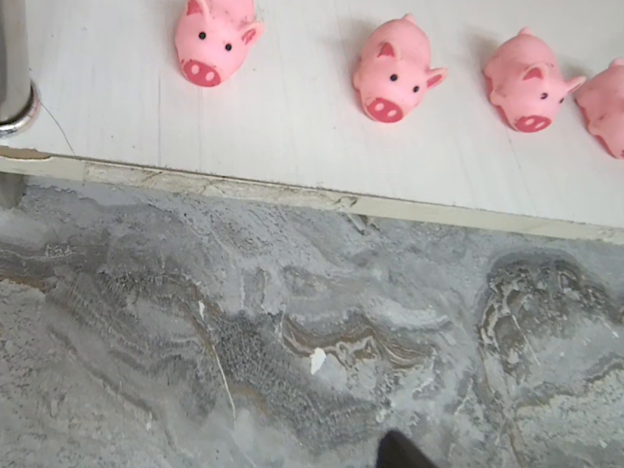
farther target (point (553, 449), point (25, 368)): point (553, 449)
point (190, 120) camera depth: 19.3 cm
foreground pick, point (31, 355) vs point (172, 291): point (31, 355)
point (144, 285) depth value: 22.4 cm
